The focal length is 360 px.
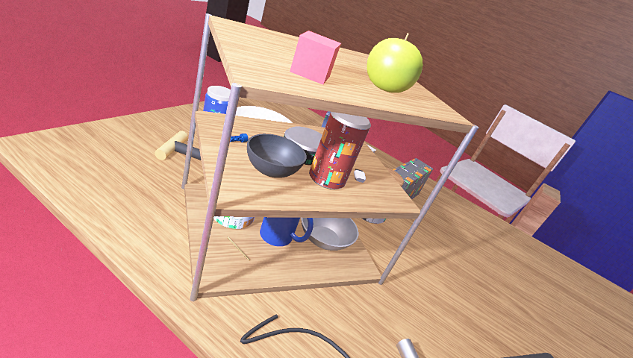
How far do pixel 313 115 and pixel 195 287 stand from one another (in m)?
0.888

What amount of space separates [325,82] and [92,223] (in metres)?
0.471

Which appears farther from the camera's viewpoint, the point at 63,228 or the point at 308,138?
the point at 63,228

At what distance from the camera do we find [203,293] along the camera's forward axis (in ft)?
1.854

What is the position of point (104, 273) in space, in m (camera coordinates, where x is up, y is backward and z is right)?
(-0.365, -1.393, -0.818)

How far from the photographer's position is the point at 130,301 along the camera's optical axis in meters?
1.332

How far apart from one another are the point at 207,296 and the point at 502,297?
0.636 metres

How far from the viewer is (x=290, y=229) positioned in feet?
2.230

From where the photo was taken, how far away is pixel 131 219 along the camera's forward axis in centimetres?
65.7

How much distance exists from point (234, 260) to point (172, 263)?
0.102 m

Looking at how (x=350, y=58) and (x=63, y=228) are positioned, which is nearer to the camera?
(x=350, y=58)

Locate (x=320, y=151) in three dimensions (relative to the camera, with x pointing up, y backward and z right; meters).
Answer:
(0.045, -0.573, 0.007)

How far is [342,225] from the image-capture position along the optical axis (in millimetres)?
783

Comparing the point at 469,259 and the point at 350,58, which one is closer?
the point at 350,58

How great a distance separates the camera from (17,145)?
0.722 m

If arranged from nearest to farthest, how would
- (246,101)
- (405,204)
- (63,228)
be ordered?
(405,204), (246,101), (63,228)

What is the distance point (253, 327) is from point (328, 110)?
13.75 inches

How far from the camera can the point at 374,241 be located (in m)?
0.826

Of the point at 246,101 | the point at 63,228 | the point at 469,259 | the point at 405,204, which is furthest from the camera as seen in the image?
the point at 63,228

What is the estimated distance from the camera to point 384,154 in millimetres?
1239

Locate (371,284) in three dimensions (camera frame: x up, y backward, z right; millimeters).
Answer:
(-208, -710, 108)

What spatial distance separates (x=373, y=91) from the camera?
52.0 cm

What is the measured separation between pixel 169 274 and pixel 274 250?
188 millimetres
